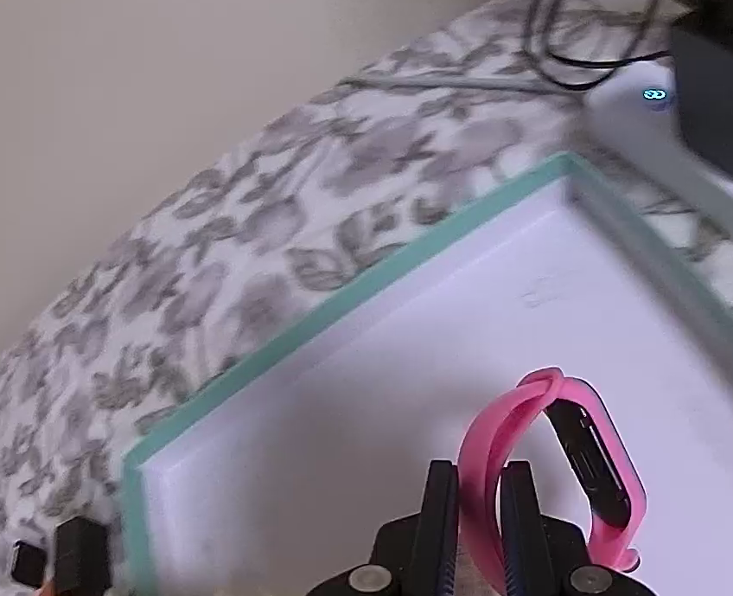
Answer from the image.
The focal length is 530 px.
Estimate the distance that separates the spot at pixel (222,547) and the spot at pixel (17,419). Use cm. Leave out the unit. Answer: 37.1
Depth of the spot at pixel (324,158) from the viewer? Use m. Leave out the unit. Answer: 0.372
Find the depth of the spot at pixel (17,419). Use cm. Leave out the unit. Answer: 46.5
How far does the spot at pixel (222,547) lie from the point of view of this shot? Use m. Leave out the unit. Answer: 0.245
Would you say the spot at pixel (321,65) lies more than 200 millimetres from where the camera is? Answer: yes
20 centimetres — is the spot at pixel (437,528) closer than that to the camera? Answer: yes
